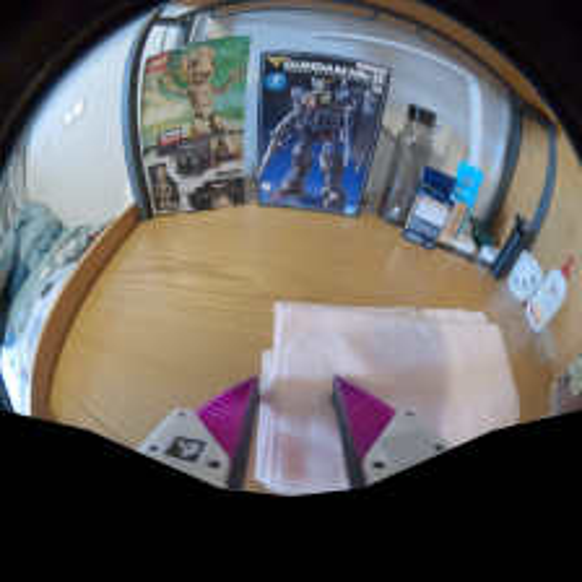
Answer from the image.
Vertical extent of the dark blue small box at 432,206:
132 millimeters.
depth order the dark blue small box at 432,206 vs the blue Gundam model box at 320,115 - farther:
The dark blue small box.
